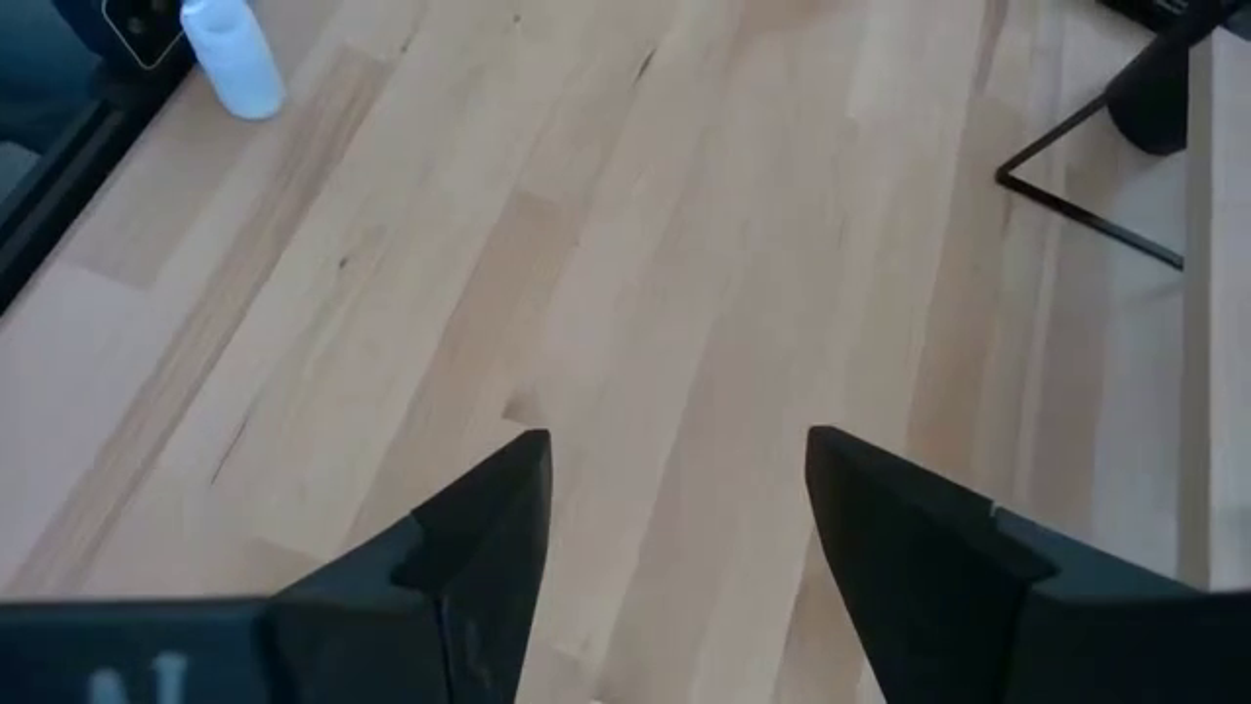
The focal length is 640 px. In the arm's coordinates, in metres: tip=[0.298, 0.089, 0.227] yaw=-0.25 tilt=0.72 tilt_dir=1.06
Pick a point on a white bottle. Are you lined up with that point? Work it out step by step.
White bottle: at (255, 79)
Going straight down, the gripper lands at: (544, 525)
Gap right in the picture ≈ -0.166 m
Gap up in the picture ≈ 0.222 m
Picture right, in the arm's axes = (cos(yaw), sin(yaw)) = (cos(-0.25), sin(-0.25)) = (0.969, -0.247)
Picture up, in the arm's axes = (-sin(yaw), cos(yaw)) = (0.247, 0.969)
Move = gap right * picture right + gap up * picture up = -0.166 * (0.969, -0.247) + 0.222 * (0.247, 0.969) = (-0.106, 0.256) m
New position = tip + move = (0.298, 0.089) + (-0.106, 0.256) = (0.192, 0.345) m
Distance to move = sqrt((-0.106)^2 + 0.256^2) = 0.277 m
Lined up (within 0.02 m)? 0.277 >= 0.02, so no
